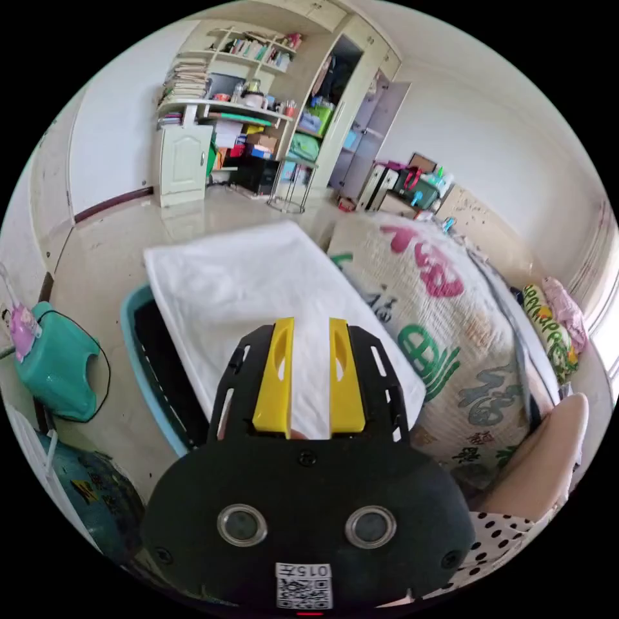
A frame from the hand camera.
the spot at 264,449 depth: 4.8 cm
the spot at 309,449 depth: 4.9 cm
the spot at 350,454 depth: 4.7 cm
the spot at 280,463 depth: 4.4 cm
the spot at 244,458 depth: 4.4 cm
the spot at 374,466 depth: 4.3 cm
